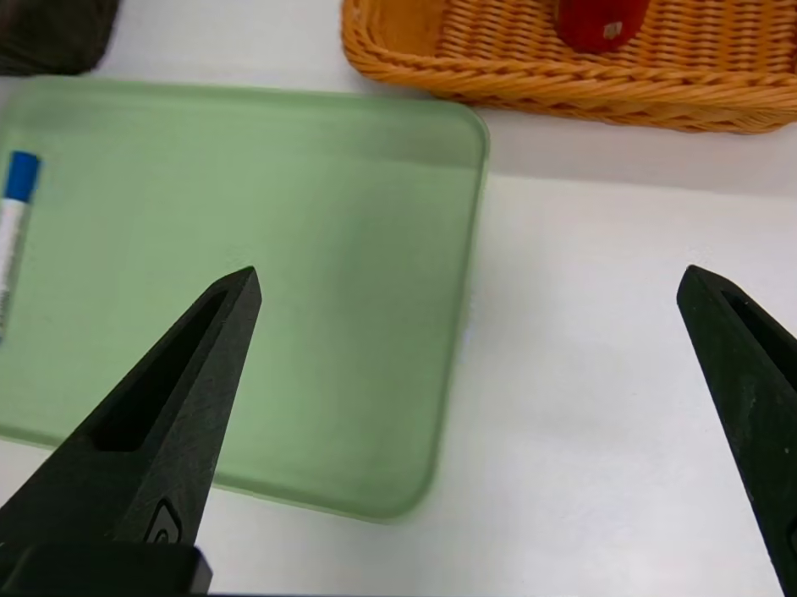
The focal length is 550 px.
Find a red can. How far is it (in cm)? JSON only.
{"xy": [590, 35], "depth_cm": 34.1}
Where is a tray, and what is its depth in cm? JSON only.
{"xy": [206, 180], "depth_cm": 39.2}
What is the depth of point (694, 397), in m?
0.313
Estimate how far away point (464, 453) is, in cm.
32.5
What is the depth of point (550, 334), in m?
0.333
